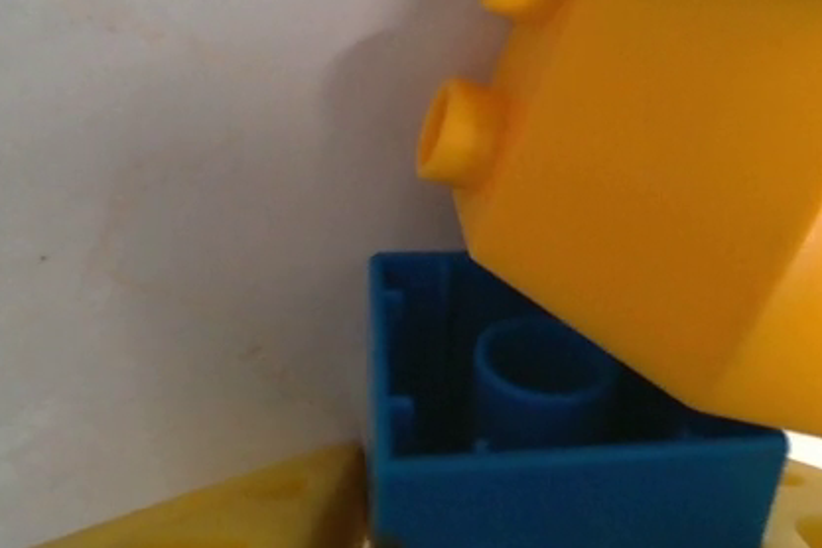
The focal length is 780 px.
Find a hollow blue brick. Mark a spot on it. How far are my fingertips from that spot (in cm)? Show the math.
Where the fingertips would meet: at (522, 480), depth ~ 9.4 cm
Hollow blue brick: at (568, 509), depth ~ 6.0 cm
Ahead = object depth - fingertip depth = 6.0 - 9.4 = -3.4 cm
Right of the fingertips ~ 0.3 cm
Down from the fingertips ~ -1.0 cm
Straight-line distance = sqrt(ahead**2 + right**2 + down**2) = sqrt((-3.4)**2 + 0.3**2 + (-1.0)**2) = 3.6 cm
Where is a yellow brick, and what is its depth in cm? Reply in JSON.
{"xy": [706, 213], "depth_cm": 5.5}
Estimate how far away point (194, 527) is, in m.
0.07
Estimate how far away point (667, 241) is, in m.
0.06
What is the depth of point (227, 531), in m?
0.07
